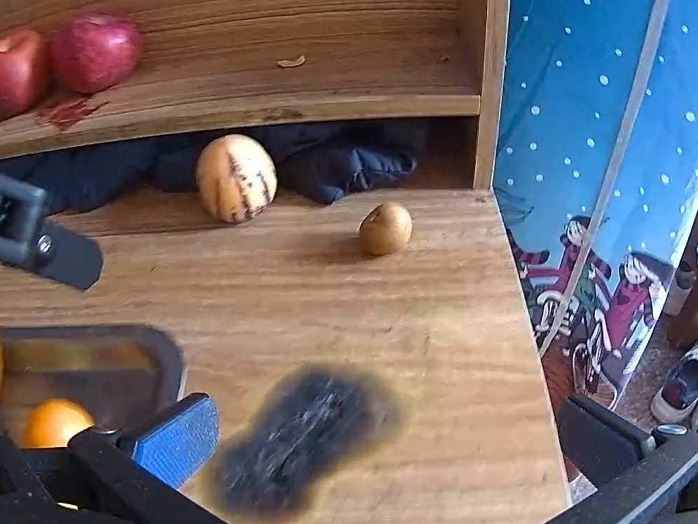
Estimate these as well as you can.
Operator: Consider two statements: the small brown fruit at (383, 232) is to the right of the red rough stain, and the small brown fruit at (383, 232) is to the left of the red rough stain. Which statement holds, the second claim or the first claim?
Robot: The first claim.
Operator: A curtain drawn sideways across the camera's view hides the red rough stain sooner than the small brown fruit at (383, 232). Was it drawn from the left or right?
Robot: Left.
